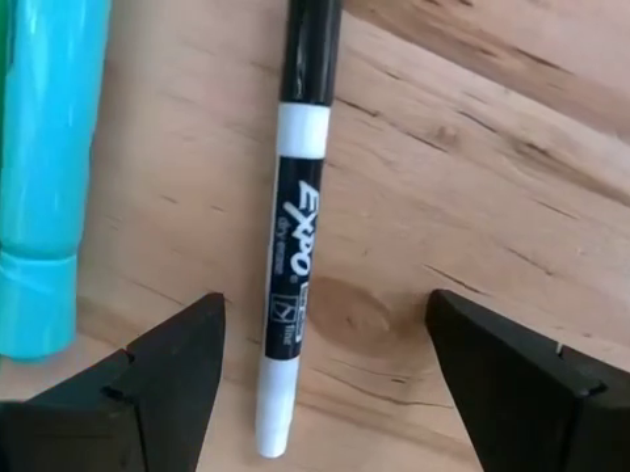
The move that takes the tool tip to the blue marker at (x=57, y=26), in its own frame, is 4.9 cm to the left, 6.4 cm up and 1.8 cm back.
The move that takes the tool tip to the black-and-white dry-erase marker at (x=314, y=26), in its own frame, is 0.7 cm to the left, 6.4 cm up and 1.2 cm back.
